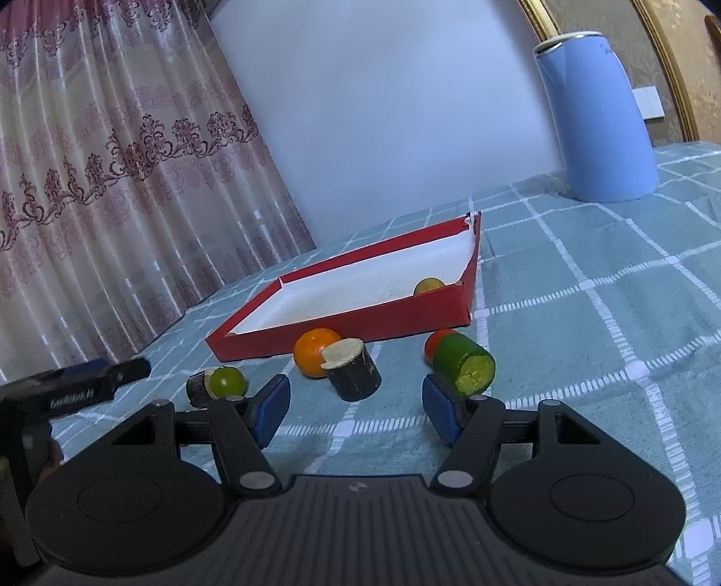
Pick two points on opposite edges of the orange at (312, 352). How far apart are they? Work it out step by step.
Real span: about 4.1 cm
Edge pixels: (304, 373), (323, 328)
Apparent span = sqrt((323 - 304)^2 + (373 - 328)^2) = 49 px
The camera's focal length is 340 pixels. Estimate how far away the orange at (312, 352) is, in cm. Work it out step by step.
Depth = focal length * real span / apparent span = 340 * 4.1 / 49 = 28.4 cm
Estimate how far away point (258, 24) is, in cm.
107.8
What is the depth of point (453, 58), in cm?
85.5
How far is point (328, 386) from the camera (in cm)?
25.7
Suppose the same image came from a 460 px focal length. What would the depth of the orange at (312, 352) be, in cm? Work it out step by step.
Depth = focal length * real span / apparent span = 460 * 4.1 / 49 = 38.5 cm
